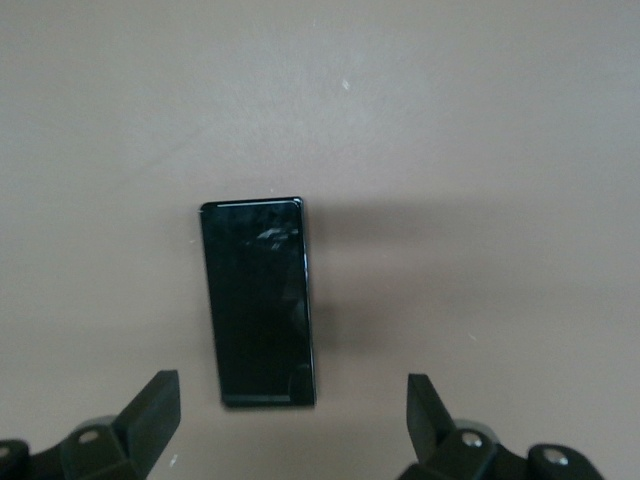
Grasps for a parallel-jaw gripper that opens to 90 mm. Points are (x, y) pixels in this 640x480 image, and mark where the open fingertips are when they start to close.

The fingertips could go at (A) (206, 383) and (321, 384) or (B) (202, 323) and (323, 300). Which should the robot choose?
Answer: B

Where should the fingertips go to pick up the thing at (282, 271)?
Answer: [[199, 310], [324, 306]]

